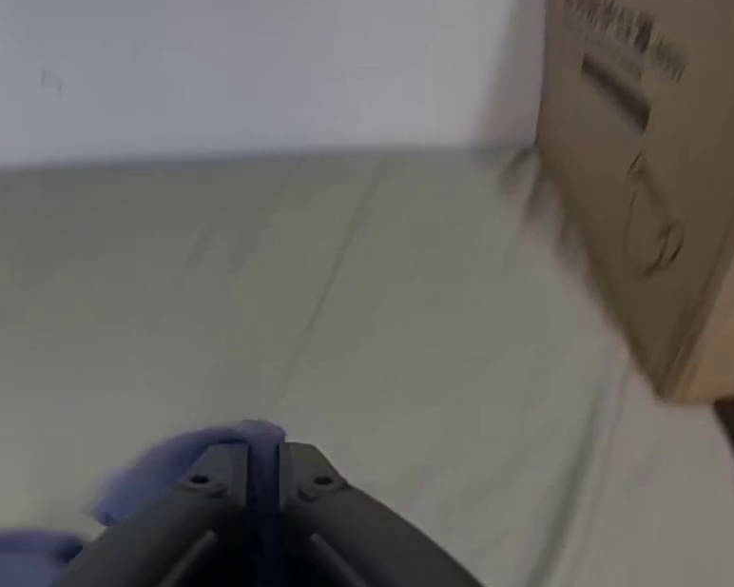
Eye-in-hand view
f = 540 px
> what depth is the surface at x=220, y=236 at
Use inches. Return JSON.
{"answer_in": 28.9}
> what depth is the surface at x=131, y=167 at
Use inches. Return JSON.
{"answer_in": 36.3}
> what depth is the surface at x=564, y=267 at
Use inches. Return JSON.
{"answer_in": 26.7}
> what depth is the surface at x=42, y=257 at
Use inches. Return JSON.
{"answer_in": 27.2}
> what depth is the surface at x=381, y=460 at
Use inches. Return JSON.
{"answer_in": 18.3}
> what depth is the surface at x=512, y=2 at
Use inches. Return JSON.
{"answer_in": 32.4}
> Work out how far the surface at x=374, y=281 is from the surface at x=564, y=267. Use inches. Return JSON.
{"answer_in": 9.8}
